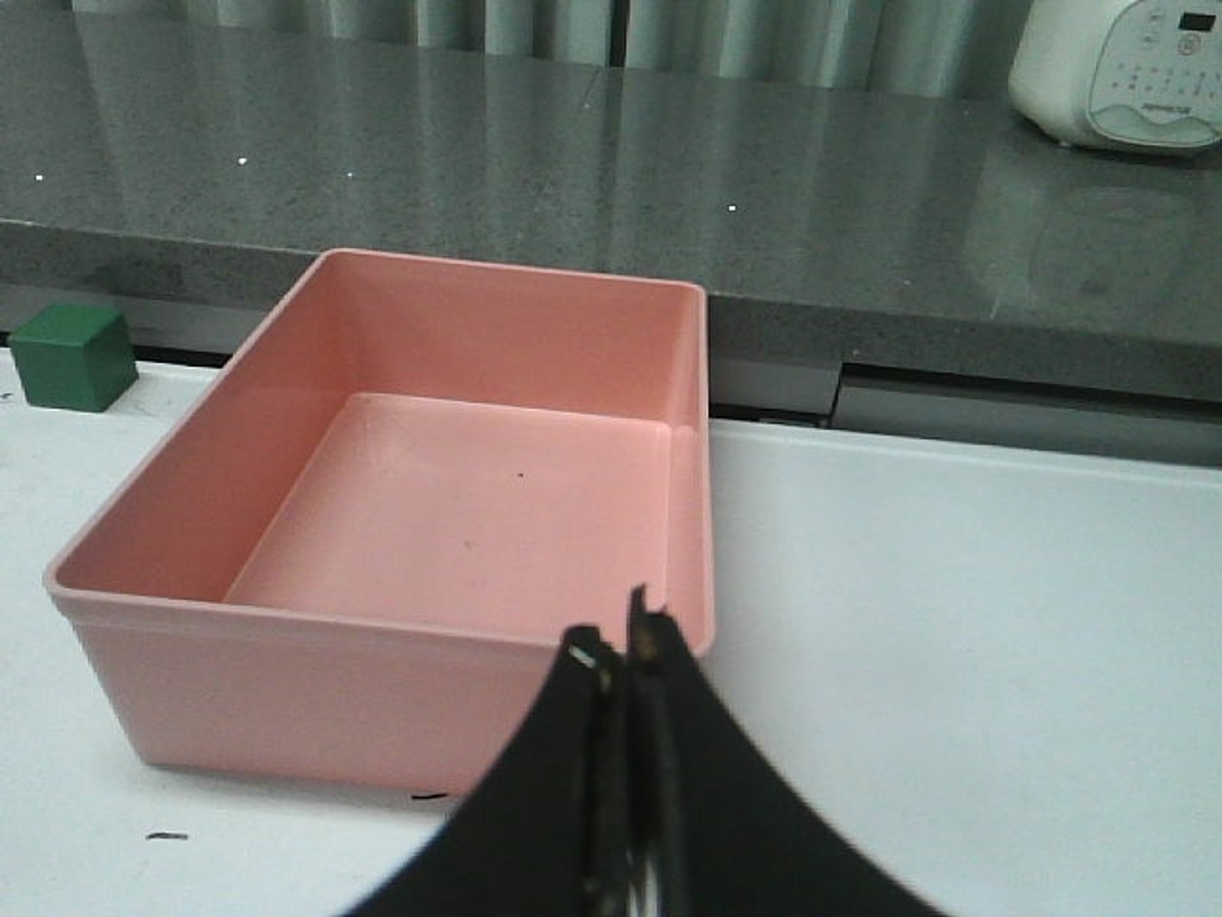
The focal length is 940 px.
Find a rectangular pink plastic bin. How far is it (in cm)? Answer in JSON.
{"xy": [434, 472], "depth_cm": 56.5}
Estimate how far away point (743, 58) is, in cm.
111.9
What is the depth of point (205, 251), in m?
0.603
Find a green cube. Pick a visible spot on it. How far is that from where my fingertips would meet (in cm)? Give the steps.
Where the fingertips would meet: at (629, 694), depth ≈ 11.7 cm
Green cube: at (73, 358), depth ≈ 57.8 cm
Ahead = object depth - fingertip depth = 57.8 - 11.7 = 46.1 cm
Right of the fingertips ≈ -32.7 cm
Down from the fingertips ≈ -7.9 cm
Total distance = √(ahead² + right² + down²) = √(46.1² + (-32.7)² + (-7.9)²) = 57.1 cm
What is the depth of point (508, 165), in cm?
78.2
